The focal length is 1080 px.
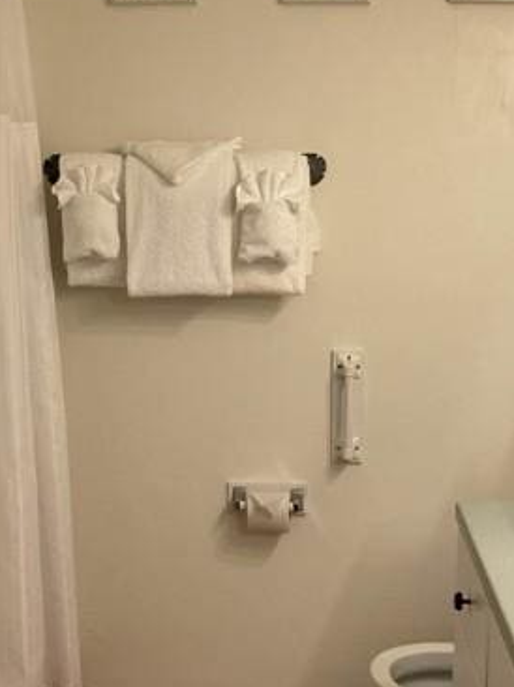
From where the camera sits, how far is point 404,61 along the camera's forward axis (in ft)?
8.55

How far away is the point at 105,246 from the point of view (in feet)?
8.41

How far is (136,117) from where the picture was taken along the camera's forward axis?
8.73ft

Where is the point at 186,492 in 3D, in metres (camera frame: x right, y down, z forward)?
(-0.18, 0.39, 2.80)

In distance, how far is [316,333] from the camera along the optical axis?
8.90ft

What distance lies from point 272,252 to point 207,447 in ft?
1.85

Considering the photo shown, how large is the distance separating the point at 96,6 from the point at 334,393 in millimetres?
1110

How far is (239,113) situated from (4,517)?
1.11 metres

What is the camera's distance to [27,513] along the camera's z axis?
2.50 meters

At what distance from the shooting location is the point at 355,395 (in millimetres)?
2713

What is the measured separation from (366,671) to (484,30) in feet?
5.37

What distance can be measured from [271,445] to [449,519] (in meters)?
0.49

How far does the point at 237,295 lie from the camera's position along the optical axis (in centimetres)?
269

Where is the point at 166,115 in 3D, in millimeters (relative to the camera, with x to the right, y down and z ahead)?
(-223, -557, 2656)

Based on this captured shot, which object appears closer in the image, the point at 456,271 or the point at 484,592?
the point at 484,592

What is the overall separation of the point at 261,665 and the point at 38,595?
67 centimetres

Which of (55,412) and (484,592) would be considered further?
(55,412)

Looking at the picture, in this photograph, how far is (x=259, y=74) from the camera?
263 centimetres

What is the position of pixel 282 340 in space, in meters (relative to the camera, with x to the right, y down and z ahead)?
(0.06, -0.01, 2.72)

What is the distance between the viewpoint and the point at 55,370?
2.57 metres
